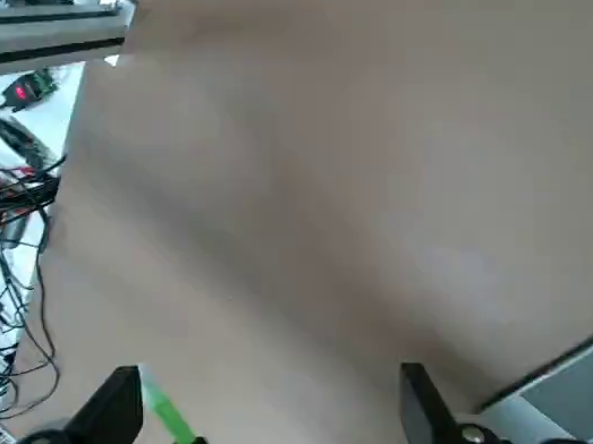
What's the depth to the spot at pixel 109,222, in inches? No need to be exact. It's 24 in away.
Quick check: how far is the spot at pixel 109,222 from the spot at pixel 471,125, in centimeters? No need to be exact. Roughly 49 cm.
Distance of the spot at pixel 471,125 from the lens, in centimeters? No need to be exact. The depth is 38 cm.
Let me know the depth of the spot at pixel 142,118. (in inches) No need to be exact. Depth: 20 in.
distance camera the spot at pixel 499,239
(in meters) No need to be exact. I'd say 0.42 m.
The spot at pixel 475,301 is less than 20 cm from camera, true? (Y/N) N
